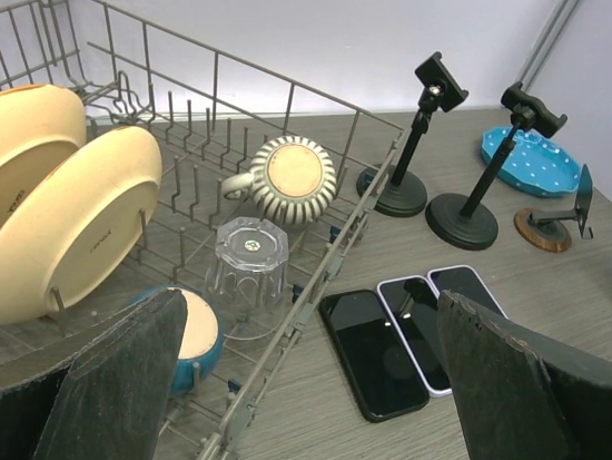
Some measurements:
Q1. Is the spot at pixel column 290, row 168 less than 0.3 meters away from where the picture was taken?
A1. no

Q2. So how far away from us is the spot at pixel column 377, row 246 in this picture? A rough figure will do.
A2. 0.59 meters, roughly.

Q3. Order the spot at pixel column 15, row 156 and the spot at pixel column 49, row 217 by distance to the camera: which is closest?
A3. The spot at pixel column 49, row 217.

